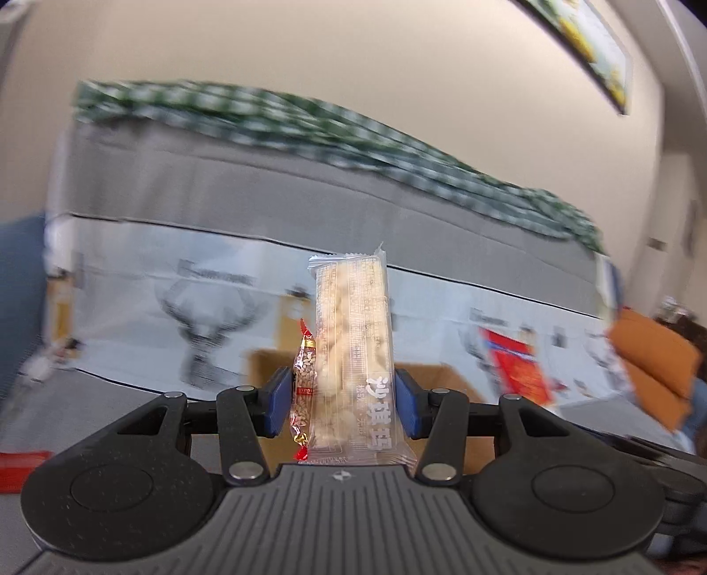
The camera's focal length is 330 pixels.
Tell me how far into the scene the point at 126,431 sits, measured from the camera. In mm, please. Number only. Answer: 68
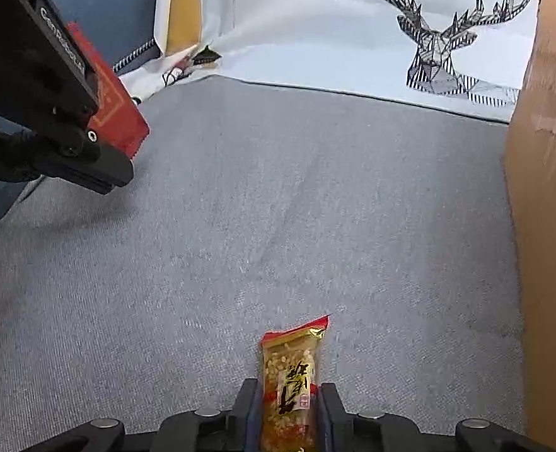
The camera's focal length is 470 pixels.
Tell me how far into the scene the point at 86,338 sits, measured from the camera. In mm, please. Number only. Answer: 196
